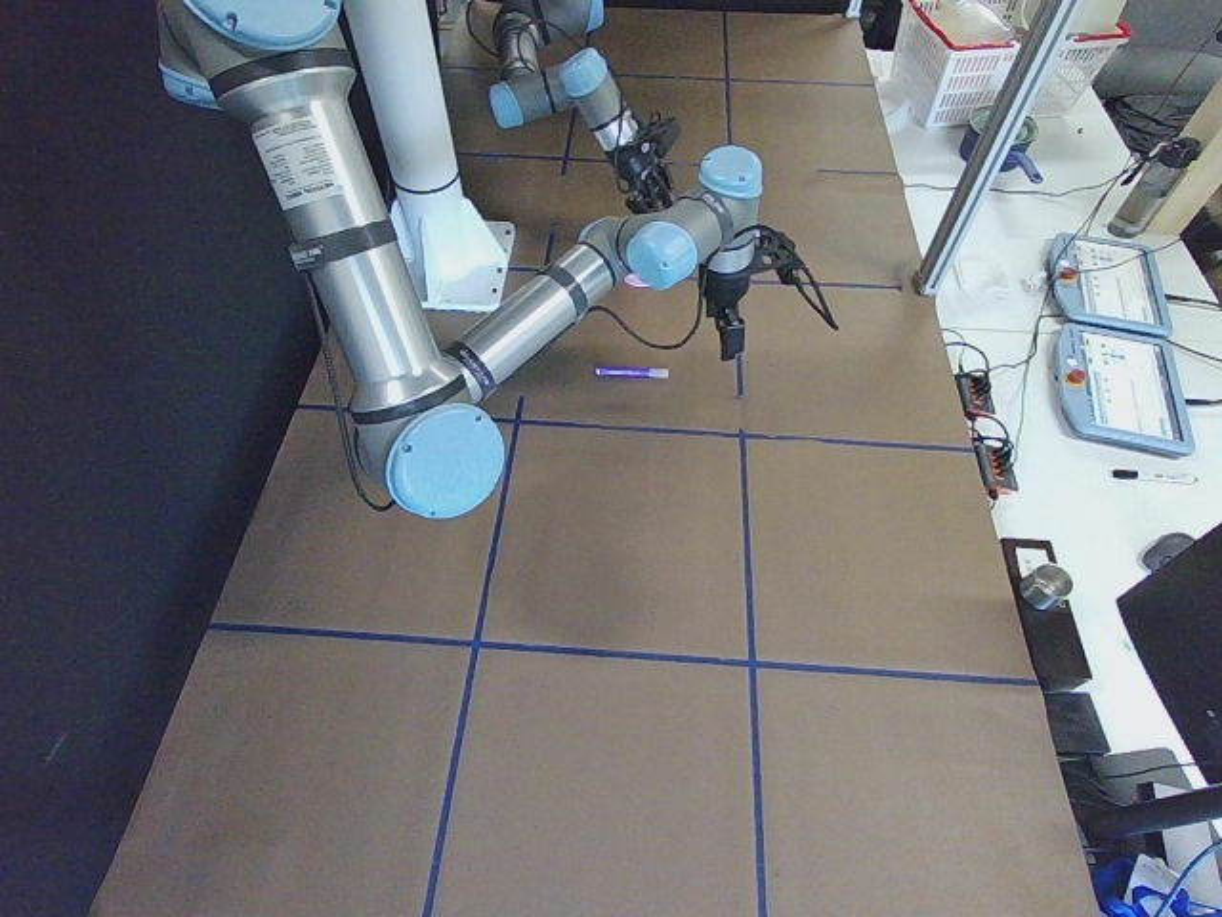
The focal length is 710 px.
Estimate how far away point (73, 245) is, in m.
0.819
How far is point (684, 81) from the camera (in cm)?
193.0
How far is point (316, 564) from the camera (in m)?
1.094
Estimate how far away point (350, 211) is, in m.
0.607
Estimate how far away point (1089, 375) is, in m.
1.406
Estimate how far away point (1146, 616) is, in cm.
95.7
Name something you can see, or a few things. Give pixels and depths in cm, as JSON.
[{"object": "black monitor corner", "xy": [1175, 612], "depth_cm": 90.2}, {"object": "grey computer mouse", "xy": [1167, 547], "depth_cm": 118.1}, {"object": "white plastic basket", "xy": [1087, 41], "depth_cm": 180.4}, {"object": "aluminium frame post", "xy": [991, 62], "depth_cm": 179.5}, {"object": "black box under cup", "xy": [1054, 639], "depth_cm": 106.6}, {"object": "small steel cup", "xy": [1045, 585], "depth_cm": 108.4}]
